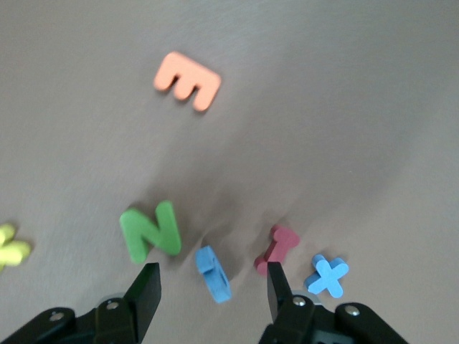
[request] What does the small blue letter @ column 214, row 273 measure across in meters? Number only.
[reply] 0.013
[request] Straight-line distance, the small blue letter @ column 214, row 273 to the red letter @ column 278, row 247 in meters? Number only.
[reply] 0.041
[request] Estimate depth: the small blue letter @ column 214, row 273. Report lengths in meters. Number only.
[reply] 0.164
